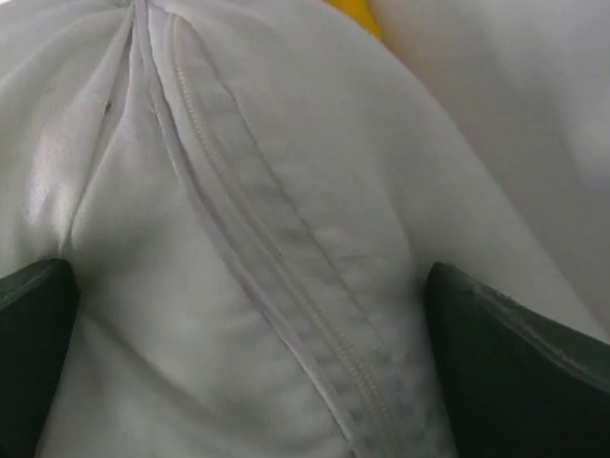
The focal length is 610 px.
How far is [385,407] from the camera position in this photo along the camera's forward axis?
0.388 feet

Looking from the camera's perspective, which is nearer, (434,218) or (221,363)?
(221,363)

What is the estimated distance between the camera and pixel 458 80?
0.585ft

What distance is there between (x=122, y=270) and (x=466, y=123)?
0.109 meters

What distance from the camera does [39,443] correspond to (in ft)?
0.398

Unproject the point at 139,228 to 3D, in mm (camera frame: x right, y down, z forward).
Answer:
(-35, 0, 126)

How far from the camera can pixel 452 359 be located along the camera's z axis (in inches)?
5.10

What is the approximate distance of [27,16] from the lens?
15.0 centimetres

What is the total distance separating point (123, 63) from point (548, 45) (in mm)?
107

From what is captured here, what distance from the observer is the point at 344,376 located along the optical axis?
117 millimetres

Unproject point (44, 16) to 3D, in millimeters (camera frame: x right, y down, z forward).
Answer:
(-66, -54, 149)

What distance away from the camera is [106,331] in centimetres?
12.7

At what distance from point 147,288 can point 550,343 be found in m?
0.076

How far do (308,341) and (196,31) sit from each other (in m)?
0.072

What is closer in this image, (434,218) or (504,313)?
(504,313)

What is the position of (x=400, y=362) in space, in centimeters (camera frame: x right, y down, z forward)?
(1.9, 2.7, 12.4)

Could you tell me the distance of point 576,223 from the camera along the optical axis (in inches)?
6.57

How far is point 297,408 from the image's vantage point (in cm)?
11.4

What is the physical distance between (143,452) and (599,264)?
124mm

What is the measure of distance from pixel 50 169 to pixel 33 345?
38 mm
